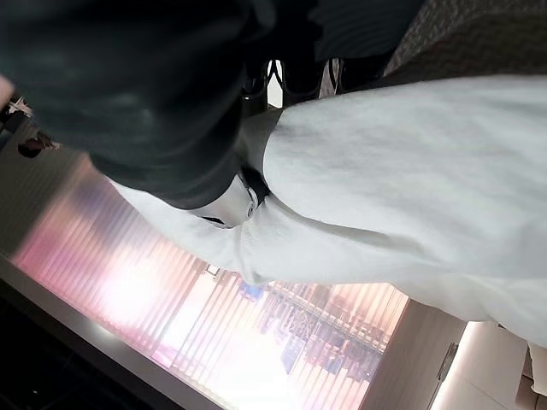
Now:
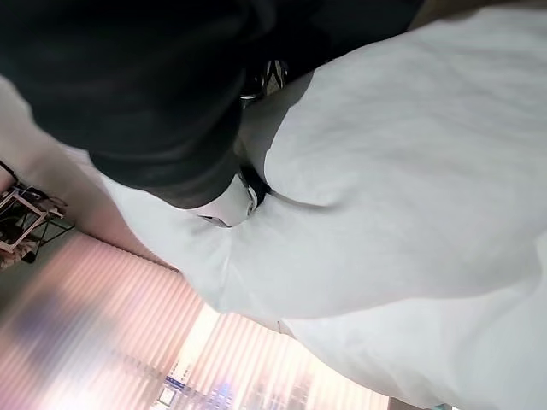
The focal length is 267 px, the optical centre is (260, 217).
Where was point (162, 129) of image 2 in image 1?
moved
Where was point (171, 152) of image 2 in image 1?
on the gripper
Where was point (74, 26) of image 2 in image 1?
on the gripper
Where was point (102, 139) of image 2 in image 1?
on the gripper
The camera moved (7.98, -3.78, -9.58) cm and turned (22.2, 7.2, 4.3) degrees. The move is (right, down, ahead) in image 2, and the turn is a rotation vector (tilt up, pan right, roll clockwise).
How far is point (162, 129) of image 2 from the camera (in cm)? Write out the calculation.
In image 1: it moved, so can't triangulate
Depth by eye ≈ 10.0 cm
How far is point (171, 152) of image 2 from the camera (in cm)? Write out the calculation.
In image 1: it moves with the camera, so can't triangulate
Depth by eye ≈ 10.3 cm
